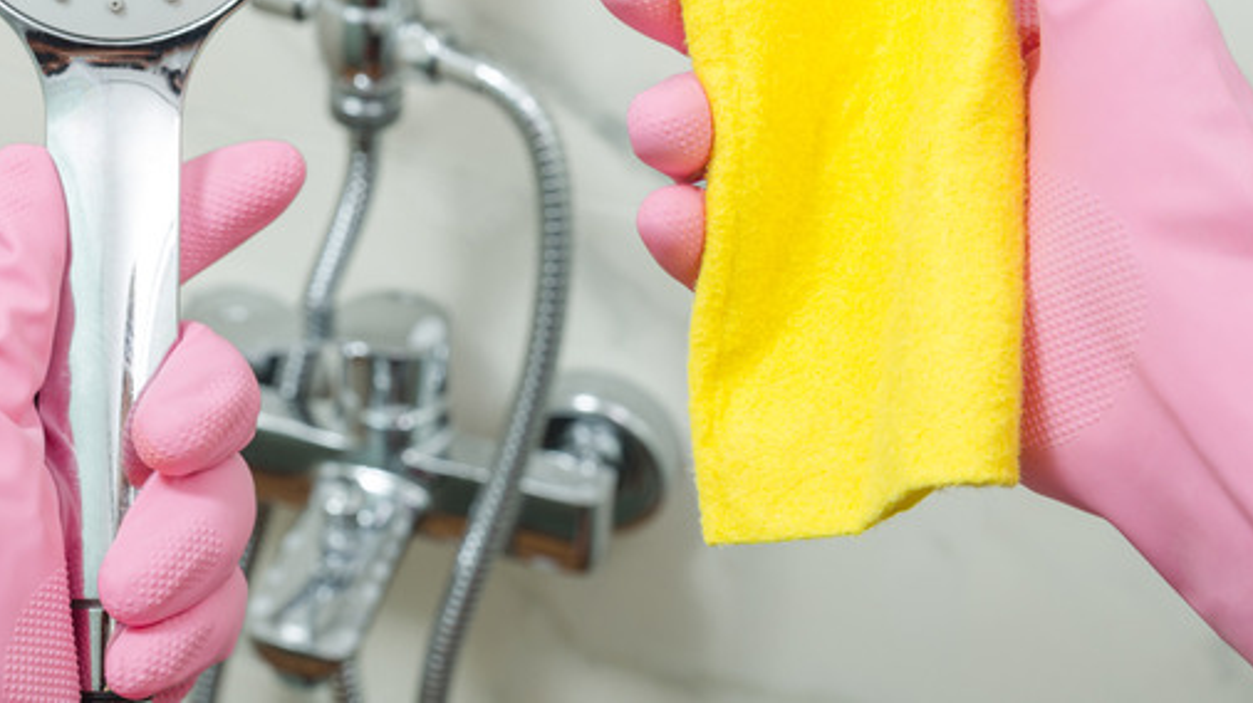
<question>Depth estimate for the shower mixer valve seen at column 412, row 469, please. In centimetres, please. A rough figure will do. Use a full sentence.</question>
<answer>The distance from the camera to the shower mixer valve seen at column 412, row 469 is 84 centimetres.</answer>
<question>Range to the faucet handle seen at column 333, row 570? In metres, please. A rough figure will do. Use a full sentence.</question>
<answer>The faucet handle seen at column 333, row 570 sits 0.81 metres from the camera.</answer>
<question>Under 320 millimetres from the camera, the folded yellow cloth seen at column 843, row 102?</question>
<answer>no</answer>
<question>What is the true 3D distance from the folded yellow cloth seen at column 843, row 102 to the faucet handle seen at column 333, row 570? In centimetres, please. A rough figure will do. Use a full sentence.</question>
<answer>A straight line from the folded yellow cloth seen at column 843, row 102 to the faucet handle seen at column 333, row 570 would be 26 centimetres long.</answer>
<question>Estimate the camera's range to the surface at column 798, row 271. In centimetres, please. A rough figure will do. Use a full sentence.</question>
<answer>The estimated depth of the surface at column 798, row 271 from the camera is 65 centimetres.</answer>
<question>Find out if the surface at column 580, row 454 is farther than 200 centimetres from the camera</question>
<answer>no</answer>
